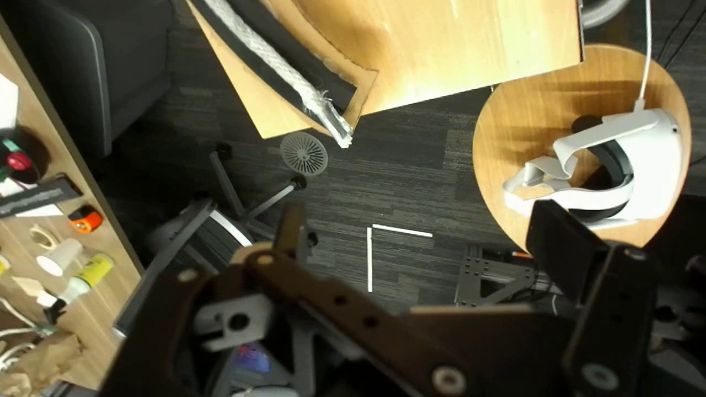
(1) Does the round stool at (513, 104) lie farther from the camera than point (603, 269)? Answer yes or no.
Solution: yes
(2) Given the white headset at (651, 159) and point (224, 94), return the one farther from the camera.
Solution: Point (224, 94), I'd say.
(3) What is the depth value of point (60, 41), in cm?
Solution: I'd estimate 114.3 centimetres.
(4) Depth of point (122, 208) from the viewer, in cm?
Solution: Estimated at 225.9 centimetres.
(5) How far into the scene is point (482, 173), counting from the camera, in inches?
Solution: Estimated at 28.6 inches.
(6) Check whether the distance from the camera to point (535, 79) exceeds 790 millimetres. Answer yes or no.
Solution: no
